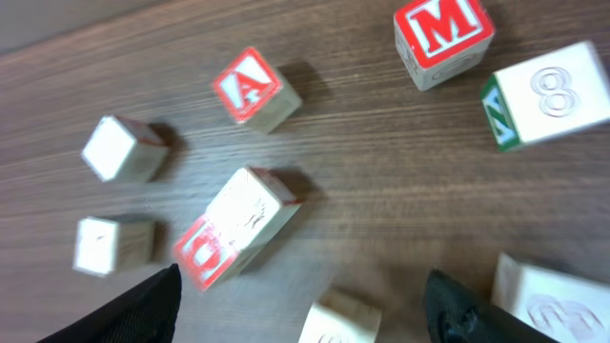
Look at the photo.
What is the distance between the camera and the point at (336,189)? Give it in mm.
approx. 169 mm
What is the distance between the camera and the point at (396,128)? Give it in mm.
approx. 159 mm
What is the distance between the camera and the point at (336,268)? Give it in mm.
approx. 167 mm
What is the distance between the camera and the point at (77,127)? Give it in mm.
approx. 243 mm
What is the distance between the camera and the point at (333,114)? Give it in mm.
approx. 171 mm
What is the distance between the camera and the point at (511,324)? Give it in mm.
approx. 62 mm
